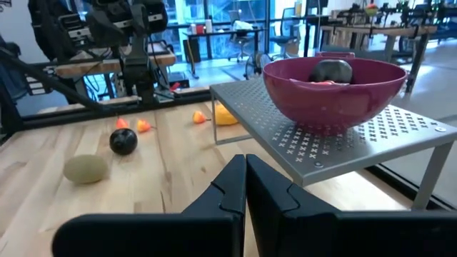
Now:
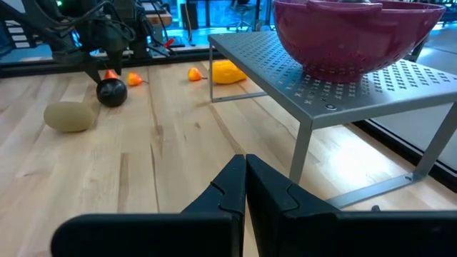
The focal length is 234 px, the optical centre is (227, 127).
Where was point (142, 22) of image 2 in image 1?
[151, 72]
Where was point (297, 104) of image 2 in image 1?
[289, 162]
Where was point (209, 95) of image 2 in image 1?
[213, 137]
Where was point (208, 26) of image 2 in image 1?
[210, 58]
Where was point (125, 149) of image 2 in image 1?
[137, 198]
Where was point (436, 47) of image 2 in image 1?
[435, 64]
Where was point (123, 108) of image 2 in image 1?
[134, 155]
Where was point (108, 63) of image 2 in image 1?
[118, 111]
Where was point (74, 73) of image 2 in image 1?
[88, 122]
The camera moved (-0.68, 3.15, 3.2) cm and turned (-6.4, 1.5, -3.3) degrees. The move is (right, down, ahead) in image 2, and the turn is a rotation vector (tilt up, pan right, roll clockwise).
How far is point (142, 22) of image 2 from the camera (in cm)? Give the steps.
In image 1: (151, 72)
Lens distortion: small
With the camera's turn undone = (151, 72) rotated by (6.4, -1.5, 3.3) degrees = (146, 38)
Parallax in y = 38 - 22 = 16 px
Pixels from centre = 38 - 127 = -89 px
Depth = (focal length * move down - pixels from centre * move ahead) / parallax = (234 * 3.15 - (-89) * 3.2) / 16 = (737.1 - (-284.8)) / 16 = 1021.9 / 16 = 63.9 cm
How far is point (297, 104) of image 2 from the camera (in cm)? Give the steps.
In image 1: (289, 162)
Lens distortion: small
With the camera's turn undone = (289, 162) rotated by (6.4, -1.5, 3.3) degrees = (281, 139)
Parallax in y = 139 - 104 = 35 px
Pixels from centre = 139 - 127 = 12 px
Depth = (focal length * move down - pixels from centre * move ahead) / parallax = (234 * 3.15 - 12 * 3.2) / 35 = (737.1 - 38.4) / 35 = 698.7 / 35 = 20.0 cm
